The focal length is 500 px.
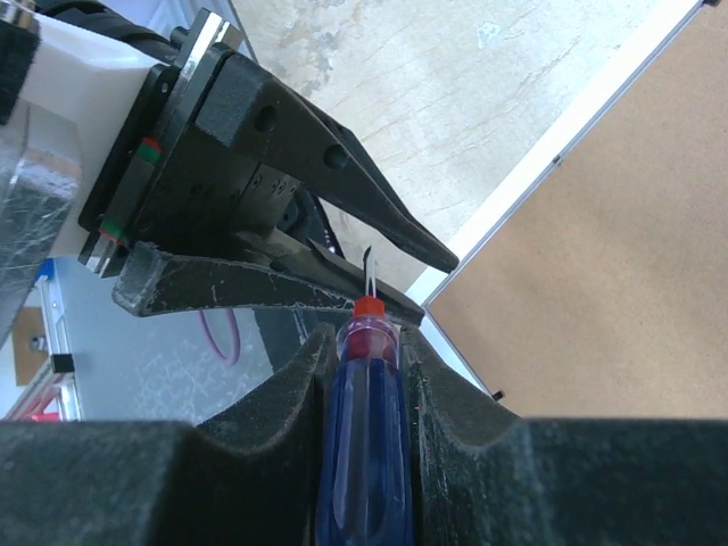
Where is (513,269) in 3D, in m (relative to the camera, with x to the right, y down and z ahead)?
(0.090, -0.002, 0.294)

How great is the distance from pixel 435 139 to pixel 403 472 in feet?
0.92

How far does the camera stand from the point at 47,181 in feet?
0.27

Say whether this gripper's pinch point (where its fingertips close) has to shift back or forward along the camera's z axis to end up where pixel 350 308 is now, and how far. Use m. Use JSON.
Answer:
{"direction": "forward", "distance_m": 0.047}

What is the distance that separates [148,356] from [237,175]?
47.7cm

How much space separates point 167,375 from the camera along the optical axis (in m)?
0.55

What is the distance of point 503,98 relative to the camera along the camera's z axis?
0.32 meters

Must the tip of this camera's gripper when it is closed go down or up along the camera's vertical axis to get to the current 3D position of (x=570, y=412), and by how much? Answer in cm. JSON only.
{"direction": "down", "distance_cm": 5.9}

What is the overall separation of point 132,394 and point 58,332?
25.1 cm

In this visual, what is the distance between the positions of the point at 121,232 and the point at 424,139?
0.844 ft

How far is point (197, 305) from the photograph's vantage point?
15.7 centimetres

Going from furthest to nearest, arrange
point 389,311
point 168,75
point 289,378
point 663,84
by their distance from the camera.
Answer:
point 663,84, point 389,311, point 168,75, point 289,378

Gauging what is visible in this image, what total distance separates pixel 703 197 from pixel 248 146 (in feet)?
0.72

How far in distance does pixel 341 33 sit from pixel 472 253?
0.755 ft

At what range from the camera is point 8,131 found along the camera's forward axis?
8.1cm

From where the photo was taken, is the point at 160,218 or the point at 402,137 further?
the point at 402,137

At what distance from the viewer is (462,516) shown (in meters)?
0.06

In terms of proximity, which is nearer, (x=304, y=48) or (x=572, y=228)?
(x=572, y=228)

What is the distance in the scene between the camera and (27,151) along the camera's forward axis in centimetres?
8.0

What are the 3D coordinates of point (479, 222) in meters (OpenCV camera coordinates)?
(0.072, -0.032, 0.309)

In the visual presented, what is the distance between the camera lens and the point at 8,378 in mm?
2406

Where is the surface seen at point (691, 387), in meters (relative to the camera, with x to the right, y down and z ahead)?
(0.157, 0.055, 0.231)

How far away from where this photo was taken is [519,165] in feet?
0.96

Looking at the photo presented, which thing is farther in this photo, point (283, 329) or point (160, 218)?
point (283, 329)

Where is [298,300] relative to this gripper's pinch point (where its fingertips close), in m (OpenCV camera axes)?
(-0.026, -0.007, 0.033)

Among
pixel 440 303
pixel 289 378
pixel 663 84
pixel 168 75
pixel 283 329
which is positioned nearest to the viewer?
pixel 289 378

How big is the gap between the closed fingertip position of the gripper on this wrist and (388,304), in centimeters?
6.1
